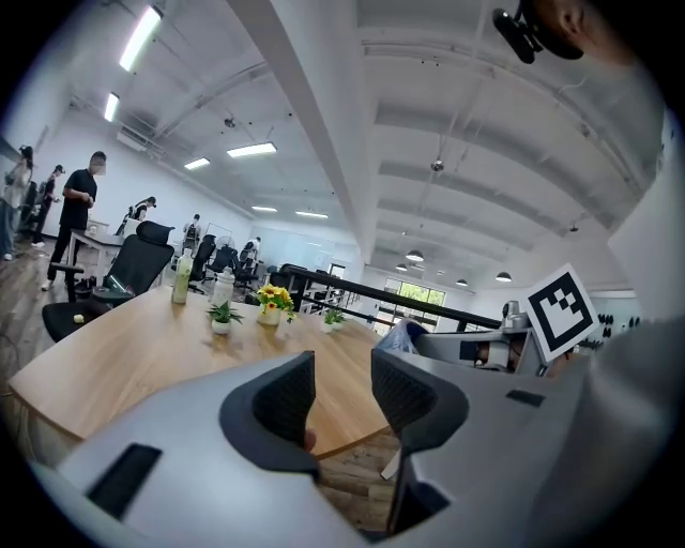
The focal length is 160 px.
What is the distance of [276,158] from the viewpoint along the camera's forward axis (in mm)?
3319

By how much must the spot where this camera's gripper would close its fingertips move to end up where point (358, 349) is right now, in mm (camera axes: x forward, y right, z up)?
(546, 58, -272)

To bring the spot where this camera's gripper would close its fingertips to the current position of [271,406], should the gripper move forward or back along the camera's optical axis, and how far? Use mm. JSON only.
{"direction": "back", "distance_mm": 55}

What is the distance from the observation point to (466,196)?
3075mm

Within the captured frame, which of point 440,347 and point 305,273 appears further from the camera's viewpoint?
point 305,273

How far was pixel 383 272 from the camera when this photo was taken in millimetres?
5918

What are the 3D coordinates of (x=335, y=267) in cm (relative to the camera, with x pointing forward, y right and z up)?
(557.9, -24.3, 23.9)

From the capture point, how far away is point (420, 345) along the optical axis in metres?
0.171

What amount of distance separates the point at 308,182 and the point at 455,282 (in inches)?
249.61

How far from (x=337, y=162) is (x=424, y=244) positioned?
5.200m

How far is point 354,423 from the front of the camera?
0.833 feet

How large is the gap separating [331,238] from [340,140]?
4387 millimetres

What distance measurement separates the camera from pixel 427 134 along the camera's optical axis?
6.532 ft

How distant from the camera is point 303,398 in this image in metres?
0.077

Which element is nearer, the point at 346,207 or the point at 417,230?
the point at 346,207

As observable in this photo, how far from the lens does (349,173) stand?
1845 millimetres

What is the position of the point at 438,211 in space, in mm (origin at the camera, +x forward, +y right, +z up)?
(4073, 2741, 1796)

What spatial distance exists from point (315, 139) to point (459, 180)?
3.368 m

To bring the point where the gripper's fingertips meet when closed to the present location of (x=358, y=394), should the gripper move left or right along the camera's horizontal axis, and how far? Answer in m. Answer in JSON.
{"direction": "right", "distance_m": 0.031}

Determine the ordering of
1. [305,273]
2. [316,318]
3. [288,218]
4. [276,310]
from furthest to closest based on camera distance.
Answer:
1. [288,218]
2. [305,273]
3. [316,318]
4. [276,310]

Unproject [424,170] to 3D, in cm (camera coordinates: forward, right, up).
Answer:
(289.1, 174.3, 220.6)

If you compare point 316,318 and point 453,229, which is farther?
point 453,229

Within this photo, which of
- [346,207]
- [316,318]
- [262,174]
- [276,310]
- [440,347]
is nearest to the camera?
[440,347]

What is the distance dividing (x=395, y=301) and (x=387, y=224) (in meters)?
4.647

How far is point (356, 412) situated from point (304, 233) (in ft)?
19.299

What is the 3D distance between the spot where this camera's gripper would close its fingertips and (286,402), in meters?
0.059

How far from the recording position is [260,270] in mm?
4965
